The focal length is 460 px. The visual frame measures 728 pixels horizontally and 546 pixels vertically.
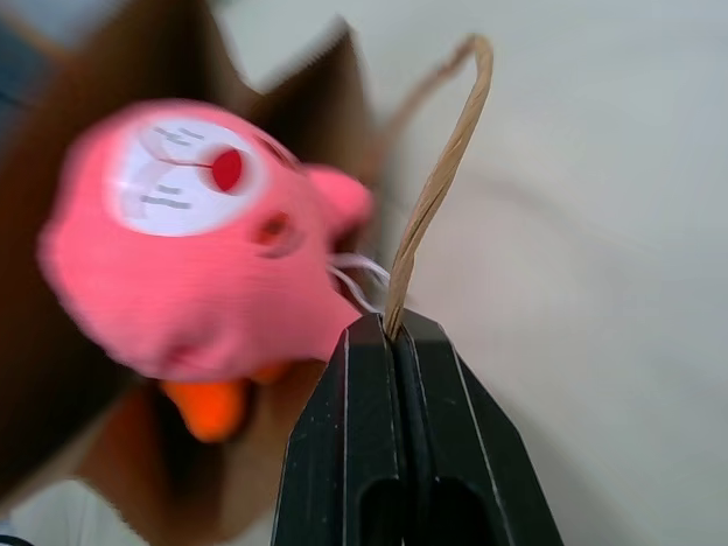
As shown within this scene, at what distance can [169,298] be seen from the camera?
0.116 meters

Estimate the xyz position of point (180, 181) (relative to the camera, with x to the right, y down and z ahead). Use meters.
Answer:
(-0.050, -0.025, 0.125)

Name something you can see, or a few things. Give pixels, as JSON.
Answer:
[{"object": "orange plush toy", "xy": [210, 406]}]

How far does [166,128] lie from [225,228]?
45mm

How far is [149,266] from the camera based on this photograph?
4.67 inches

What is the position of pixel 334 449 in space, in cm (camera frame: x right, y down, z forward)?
(-0.4, 2.3, 6.0)

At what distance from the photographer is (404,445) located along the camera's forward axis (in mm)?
61

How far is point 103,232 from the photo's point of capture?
0.407ft

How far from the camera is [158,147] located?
132mm

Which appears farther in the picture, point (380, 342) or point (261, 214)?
point (261, 214)

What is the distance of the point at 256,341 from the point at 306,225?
37 mm

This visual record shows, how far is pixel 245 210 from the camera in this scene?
126 mm

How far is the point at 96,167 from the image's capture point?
0.444 ft

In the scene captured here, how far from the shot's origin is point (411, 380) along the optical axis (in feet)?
0.230

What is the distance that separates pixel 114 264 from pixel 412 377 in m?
0.092

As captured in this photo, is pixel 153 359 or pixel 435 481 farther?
pixel 153 359

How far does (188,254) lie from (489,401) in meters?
0.085
